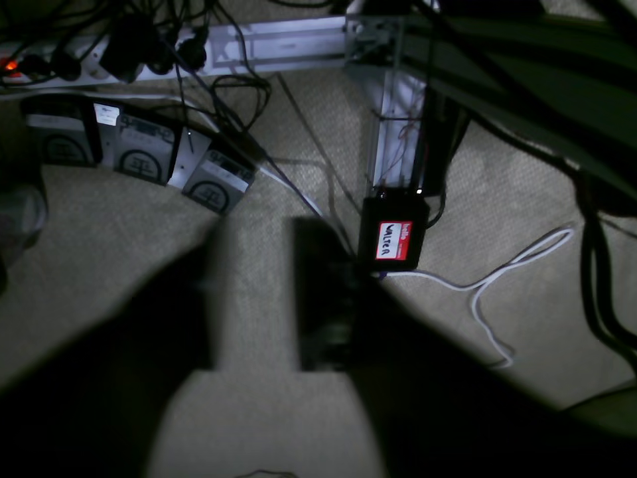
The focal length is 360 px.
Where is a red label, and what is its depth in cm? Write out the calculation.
Location: (394, 239)
Endpoints: (392, 260), (395, 221)
Apparent size = √((395 - 392)² + (260 - 221)²) = 39 px
Physical size ≈ 6.8 cm
Distance = focal length × physical size / apparent size = 360 × 6.8 / 39 = 62.8 cm
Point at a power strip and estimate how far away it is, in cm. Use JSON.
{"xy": [95, 53], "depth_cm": 45.4}
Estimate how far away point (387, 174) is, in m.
0.58
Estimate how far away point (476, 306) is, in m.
0.82
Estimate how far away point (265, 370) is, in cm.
91.8
